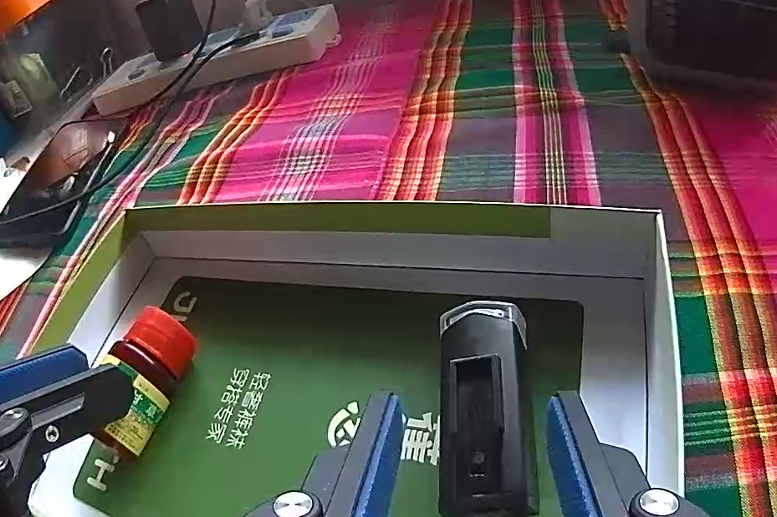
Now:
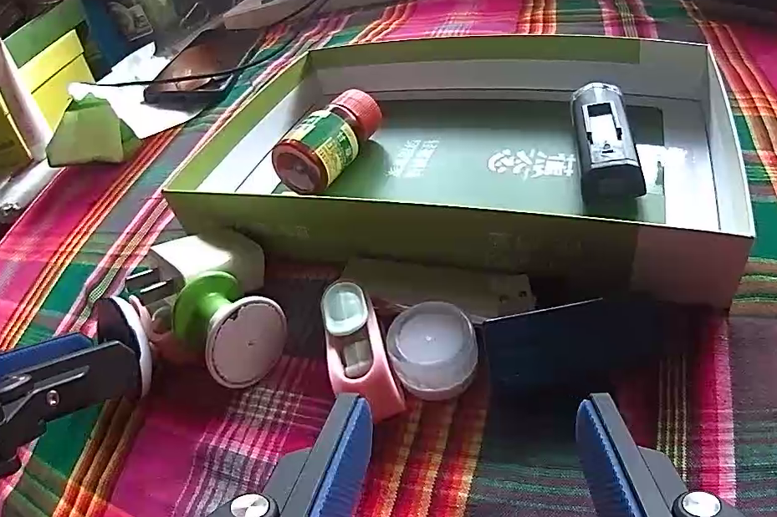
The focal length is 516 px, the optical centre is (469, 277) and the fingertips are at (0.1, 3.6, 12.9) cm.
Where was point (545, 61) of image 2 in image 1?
[422, 231]
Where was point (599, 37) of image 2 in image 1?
[500, 174]
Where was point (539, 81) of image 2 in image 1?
[415, 256]
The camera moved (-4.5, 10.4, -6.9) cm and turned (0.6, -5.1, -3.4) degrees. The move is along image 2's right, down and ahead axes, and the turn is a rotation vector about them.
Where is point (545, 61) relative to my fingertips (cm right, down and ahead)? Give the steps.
Match in image 1: (422, 231)
Lens distortion: too large to triangulate
Depth by eye: about 26.1 cm
Right of the camera: about 4.2 cm
Down from the camera: about -11.8 cm
From the fingertips = (right, down, depth) - fingertips = (4.2, -11.8, 26.1) - (0.1, 3.6, 12.9) = (4.1, -15.4, 13.2) cm
Between the fingers? no
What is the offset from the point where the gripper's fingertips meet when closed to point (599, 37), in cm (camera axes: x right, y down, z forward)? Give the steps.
Match in image 1: (500, 174)
Lens distortion: too large to triangulate
Depth by eye: about 24.4 cm
Right of the camera: about 6.8 cm
Down from the camera: about -12.7 cm
From the fingertips = (right, down, depth) - fingertips = (6.8, -12.7, 24.4) - (0.1, 3.6, 12.9) = (6.7, -16.3, 11.5) cm
Between the fingers? no
